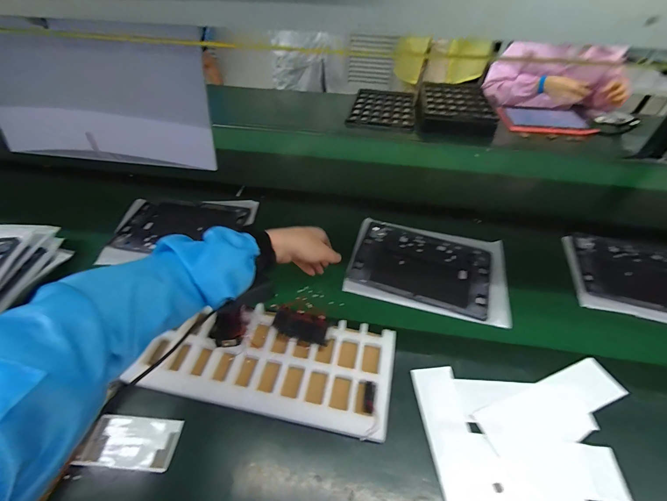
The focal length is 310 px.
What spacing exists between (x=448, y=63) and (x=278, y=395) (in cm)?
188.1

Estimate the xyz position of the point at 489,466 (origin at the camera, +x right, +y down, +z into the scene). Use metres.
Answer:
(0.197, 0.272, 0.391)

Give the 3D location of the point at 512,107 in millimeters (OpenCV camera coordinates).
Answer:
(671, -538, 1163)

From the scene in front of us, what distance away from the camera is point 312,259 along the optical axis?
466mm

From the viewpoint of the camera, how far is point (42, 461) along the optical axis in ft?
0.740

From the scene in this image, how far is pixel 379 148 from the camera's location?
40.14 inches

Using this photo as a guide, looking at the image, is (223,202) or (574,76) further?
(574,76)

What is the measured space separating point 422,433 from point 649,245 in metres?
0.638

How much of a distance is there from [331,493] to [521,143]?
3.584 ft

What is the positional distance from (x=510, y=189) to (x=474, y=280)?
2.116 feet

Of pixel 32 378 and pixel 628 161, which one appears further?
pixel 628 161

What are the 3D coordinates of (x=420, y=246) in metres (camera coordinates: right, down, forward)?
(0.179, -0.009, 0.640)

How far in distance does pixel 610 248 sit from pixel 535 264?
146mm

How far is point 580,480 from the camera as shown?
376mm

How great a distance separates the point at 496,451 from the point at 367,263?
34.7 centimetres

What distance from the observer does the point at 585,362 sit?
0.465m

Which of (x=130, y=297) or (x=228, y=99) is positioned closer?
(x=130, y=297)

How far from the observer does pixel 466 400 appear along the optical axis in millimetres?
439

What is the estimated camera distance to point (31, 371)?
206 mm

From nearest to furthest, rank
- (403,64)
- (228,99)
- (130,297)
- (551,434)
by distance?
(130,297) → (551,434) → (228,99) → (403,64)

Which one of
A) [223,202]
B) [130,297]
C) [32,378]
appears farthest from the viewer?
[223,202]

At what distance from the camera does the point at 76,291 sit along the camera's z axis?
26.6 centimetres

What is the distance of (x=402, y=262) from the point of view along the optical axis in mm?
614
